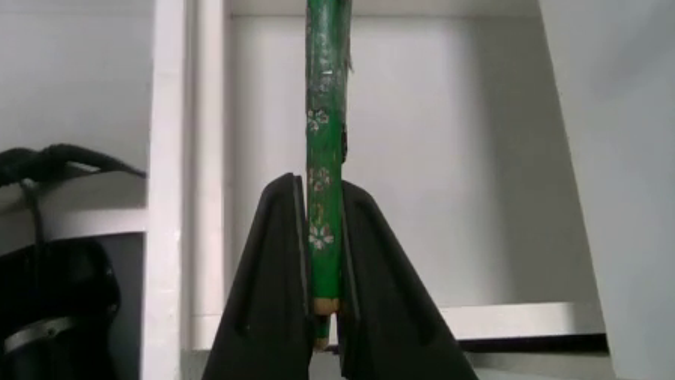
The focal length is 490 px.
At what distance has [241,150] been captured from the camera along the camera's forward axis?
0.438 m

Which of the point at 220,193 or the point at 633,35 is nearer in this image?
the point at 633,35

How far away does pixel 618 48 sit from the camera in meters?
0.232

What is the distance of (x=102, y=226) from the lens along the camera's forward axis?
0.555 metres

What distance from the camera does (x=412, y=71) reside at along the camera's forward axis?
18.46 inches

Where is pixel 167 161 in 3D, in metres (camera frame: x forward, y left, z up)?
(0.248, 0.088, 0.015)

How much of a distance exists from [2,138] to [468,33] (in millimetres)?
767

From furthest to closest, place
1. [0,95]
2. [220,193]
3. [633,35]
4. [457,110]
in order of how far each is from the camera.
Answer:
[0,95]
[457,110]
[220,193]
[633,35]

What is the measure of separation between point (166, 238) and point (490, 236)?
28.8 cm

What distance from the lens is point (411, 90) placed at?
462mm

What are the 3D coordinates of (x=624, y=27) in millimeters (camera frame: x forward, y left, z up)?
(229, -122, 70)

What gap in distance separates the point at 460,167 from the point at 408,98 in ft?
0.256

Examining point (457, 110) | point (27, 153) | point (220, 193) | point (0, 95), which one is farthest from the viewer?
point (0, 95)

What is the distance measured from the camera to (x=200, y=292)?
0.267 m

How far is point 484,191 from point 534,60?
15.0cm

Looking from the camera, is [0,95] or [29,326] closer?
[29,326]

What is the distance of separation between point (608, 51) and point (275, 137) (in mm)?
266

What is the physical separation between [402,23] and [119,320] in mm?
457

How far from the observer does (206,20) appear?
12.65 inches

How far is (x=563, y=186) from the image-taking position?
0.464m

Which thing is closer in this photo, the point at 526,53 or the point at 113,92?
the point at 526,53

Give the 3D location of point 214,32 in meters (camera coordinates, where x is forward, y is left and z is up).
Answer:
(0.323, 0.082, 0.106)

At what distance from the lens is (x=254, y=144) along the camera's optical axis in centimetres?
43.8
